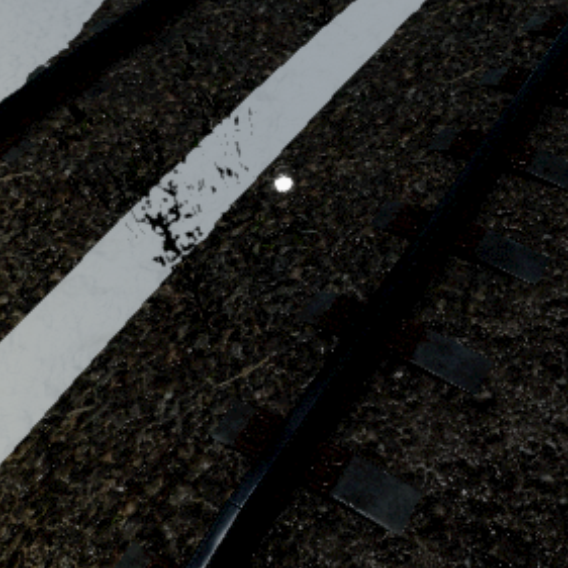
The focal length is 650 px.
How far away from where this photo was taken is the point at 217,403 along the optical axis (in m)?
2.79

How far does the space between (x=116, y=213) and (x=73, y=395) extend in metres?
1.26

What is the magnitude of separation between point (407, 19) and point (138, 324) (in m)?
3.29

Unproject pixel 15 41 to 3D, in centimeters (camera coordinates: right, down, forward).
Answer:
(-207, -186, 517)

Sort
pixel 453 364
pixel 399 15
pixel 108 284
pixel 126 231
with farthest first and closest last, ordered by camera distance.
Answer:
pixel 399 15
pixel 126 231
pixel 108 284
pixel 453 364

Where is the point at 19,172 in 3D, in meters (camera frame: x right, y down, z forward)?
(-1.63, -0.68, 4.10)

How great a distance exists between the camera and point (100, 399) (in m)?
2.99

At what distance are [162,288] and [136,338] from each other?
35cm

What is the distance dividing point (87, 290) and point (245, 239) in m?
0.89

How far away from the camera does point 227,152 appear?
165 inches

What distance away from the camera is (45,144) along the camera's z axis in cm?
426

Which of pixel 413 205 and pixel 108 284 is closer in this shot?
pixel 413 205

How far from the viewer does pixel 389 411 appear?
2.64 m

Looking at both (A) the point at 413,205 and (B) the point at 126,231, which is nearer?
(A) the point at 413,205

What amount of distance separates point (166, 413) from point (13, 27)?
3934mm

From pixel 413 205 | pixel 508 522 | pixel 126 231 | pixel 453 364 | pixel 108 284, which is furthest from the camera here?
pixel 126 231

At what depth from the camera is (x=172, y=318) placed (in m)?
3.26

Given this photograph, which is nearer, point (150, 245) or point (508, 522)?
point (508, 522)

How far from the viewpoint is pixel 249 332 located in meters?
3.04

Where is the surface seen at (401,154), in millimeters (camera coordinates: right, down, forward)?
(682, -740, 3750)

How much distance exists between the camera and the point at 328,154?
13.0 feet

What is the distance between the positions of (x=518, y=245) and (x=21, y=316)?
2.56 m

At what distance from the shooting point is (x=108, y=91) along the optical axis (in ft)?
15.1
